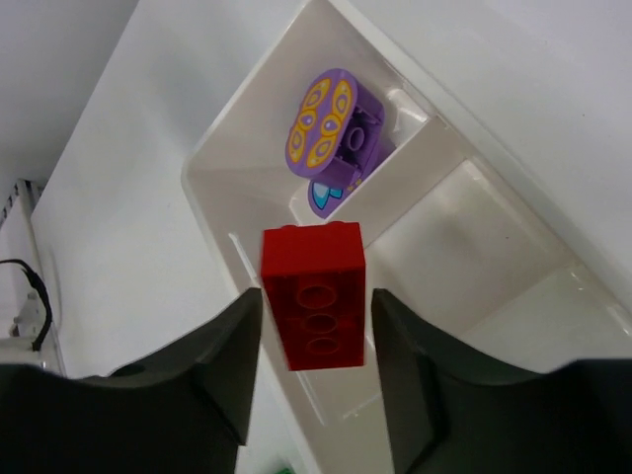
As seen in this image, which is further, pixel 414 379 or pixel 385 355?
pixel 385 355

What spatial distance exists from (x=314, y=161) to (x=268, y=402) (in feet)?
0.648

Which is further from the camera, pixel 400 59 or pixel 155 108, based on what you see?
pixel 155 108

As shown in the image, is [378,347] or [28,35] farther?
[28,35]

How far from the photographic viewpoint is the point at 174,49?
0.442 metres

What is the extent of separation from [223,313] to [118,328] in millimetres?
400

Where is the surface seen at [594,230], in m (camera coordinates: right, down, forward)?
(0.138, -0.006, 0.195)

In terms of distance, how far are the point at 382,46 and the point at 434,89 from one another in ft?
0.115

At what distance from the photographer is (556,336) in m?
0.197

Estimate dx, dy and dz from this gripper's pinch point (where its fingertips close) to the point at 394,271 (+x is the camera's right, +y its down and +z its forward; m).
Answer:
(0.049, -0.003, 0.103)

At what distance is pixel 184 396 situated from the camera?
62 millimetres

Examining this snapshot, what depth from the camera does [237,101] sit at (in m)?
0.225

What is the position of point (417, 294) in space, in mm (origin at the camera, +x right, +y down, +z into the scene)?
(58, 33, 241)

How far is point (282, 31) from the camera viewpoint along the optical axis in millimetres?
208

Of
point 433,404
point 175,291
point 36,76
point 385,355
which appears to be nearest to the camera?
point 433,404

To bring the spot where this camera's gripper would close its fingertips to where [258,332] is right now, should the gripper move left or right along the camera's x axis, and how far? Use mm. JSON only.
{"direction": "left", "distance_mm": 20}

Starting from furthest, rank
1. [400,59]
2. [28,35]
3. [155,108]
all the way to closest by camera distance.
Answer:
[28,35] > [155,108] > [400,59]

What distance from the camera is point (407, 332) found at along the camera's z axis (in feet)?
0.321

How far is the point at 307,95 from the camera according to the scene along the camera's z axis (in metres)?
0.227

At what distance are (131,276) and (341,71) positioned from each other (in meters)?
0.350

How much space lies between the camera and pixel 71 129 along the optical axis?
676 millimetres

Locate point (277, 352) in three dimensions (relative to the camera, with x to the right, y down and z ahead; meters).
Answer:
(-0.023, 0.056, 0.197)

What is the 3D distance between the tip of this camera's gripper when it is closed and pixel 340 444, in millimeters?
83

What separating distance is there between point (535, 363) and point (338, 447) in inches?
4.37

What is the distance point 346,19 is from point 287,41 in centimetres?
3.8

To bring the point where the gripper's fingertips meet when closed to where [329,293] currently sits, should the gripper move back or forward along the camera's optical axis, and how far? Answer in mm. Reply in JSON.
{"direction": "back", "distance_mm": 25}

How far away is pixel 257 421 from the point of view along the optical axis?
0.311 meters
